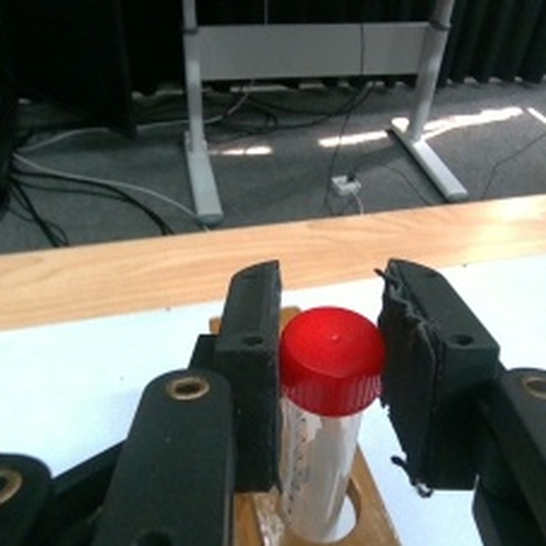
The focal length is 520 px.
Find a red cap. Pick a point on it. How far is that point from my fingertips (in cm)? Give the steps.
Where the fingertips would meet: pixel (328, 324), depth ≈ 11.4 cm
Red cap: pixel (330, 342), depth ≈ 9.2 cm
Ahead = object depth - fingertip depth = 9.2 - 11.4 = -2.2 cm
Right of the fingertips ≈ -0.1 cm
Down from the fingertips ≈ 0.2 cm
Straight-line distance = √(ahead² + right² + down²) = √((-2.2)² + (-0.1)² + 0.2²) = 2.2 cm
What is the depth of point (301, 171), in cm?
165.0
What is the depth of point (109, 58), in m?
1.379
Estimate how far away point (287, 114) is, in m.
1.941
